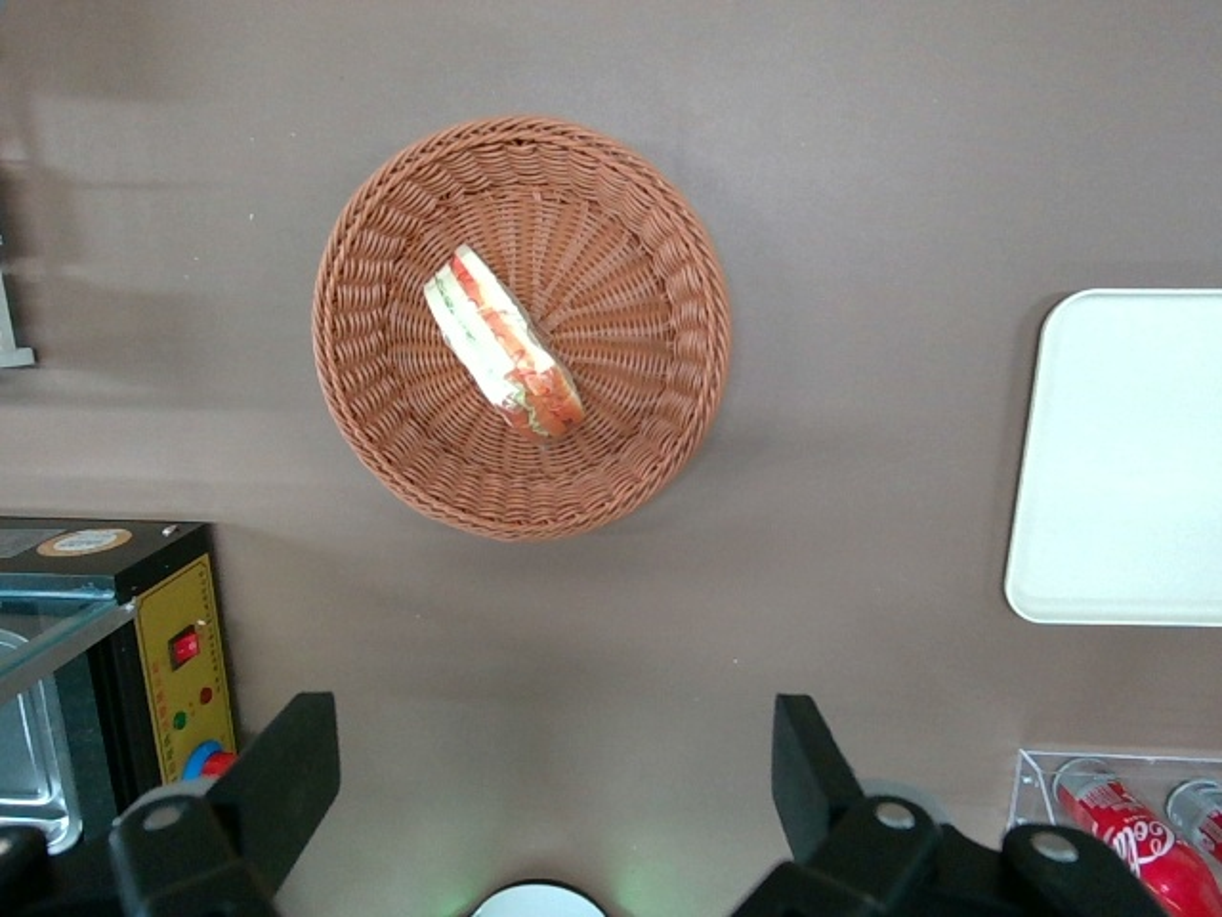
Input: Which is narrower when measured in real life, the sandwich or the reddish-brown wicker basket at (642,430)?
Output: sandwich
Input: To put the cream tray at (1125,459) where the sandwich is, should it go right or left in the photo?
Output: left
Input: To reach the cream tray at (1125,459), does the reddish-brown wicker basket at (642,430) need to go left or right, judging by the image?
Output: right
